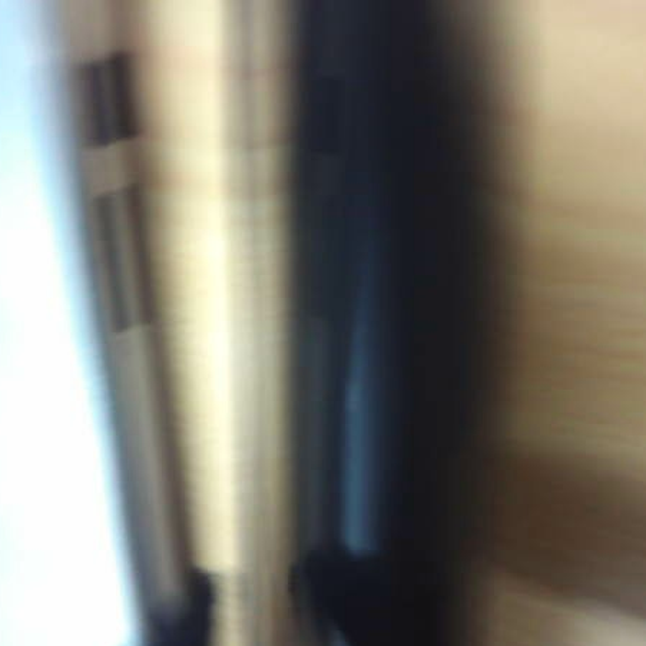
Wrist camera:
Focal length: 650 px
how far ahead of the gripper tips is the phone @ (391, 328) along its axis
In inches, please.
1.4 in
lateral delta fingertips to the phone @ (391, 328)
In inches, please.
Right 0.4 in
